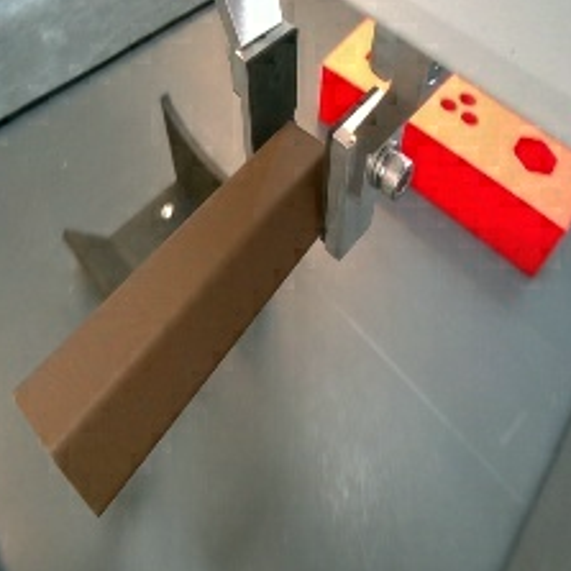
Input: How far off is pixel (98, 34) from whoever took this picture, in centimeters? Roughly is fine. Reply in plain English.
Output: The estimated depth of pixel (98, 34) from the camera is 42 cm.
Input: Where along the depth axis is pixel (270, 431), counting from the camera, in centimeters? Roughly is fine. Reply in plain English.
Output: The estimated depth of pixel (270, 431) from the camera is 27 cm.
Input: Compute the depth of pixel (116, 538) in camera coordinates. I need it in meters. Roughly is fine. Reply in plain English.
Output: From where the picture was taken, pixel (116, 538) is about 0.24 m away.
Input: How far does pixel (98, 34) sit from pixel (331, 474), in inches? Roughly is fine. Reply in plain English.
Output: The direct distance between pixel (331, 474) and pixel (98, 34) works out to 16 in.
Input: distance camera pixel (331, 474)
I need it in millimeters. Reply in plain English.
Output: Pixel (331, 474) is at a depth of 263 mm.
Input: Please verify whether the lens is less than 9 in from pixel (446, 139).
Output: No
